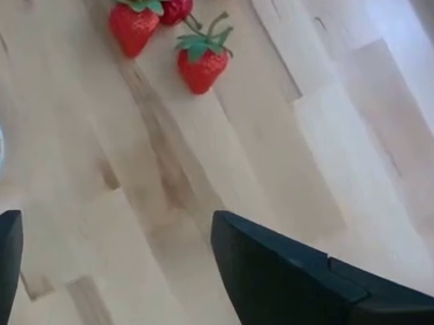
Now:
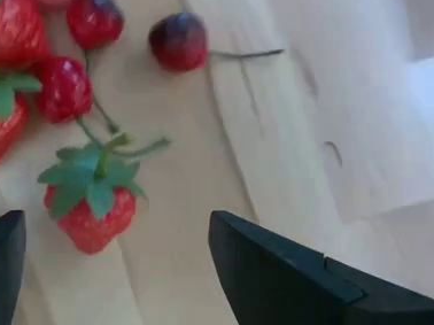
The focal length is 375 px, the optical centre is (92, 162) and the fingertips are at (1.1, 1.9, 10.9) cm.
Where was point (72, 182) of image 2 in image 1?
[197, 45]
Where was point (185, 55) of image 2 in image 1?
out of view
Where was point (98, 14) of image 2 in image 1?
out of view
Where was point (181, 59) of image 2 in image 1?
out of view
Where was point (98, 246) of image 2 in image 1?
[204, 88]
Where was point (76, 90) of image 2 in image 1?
[184, 0]
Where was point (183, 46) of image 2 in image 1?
out of view
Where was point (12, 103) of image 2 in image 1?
[161, 7]
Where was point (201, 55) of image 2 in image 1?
out of view
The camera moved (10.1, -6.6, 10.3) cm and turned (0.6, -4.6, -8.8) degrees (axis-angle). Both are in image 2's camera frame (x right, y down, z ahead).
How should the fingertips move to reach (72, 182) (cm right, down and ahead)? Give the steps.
Same point in image 1: (197, 45)
Lens distortion: small
Without the rotation = (197, 45) rotated by (-0.6, 4.6, 8.8) degrees = (247, 66)
Parallax in x = 247 − 72 = 175 px
Pixels from centre = 247 − 92 = 155 px
Depth = (focal length × move right − pixels from centre × move ahead) ÷ parallax = (375 × 10.1 − 155 × 10.3) ÷ 175 = (3787.5 − 1596.5) ÷ 175 = 2191 ÷ 175 = 12.5 cm
Right of the camera = (x − centre x) × depth ÷ focal length = (72 − 92) × 12.5 ÷ 375 = -0.7 cm
Down from the camera = (y − centre y) × depth ÷ focal length = (182 − 162) × 12.5 ÷ 375 = 0.7 cm
From the fingertips = (right, down, depth) − fingertips = (-0.7, 0.7, 12.5) − (1.1, 1.9, 10.9) = (-1.8, -1.2, 1.6) cm
Between the fingers? no
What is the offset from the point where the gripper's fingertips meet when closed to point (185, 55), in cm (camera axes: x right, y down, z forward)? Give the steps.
Same point in image 1: out of view, so can't triangulate
Depth ≈ 13.6 cm
Right of the camera = (x − centre x) × depth ÷ focal length = (185 − 92) × 13.6 ÷ 375 = 3.4 cm
Down from the camera = (y − centre y) × depth ÷ focal length = (55 − 162) × 13.6 ÷ 375 = -3.9 cm
From the fingertips = (right, down, depth) − fingertips = (3.4, -3.9, 13.6) − (1.1, 1.9, 10.9) = (2.3, -5.8, 2.7) cm
Between the fingers? no
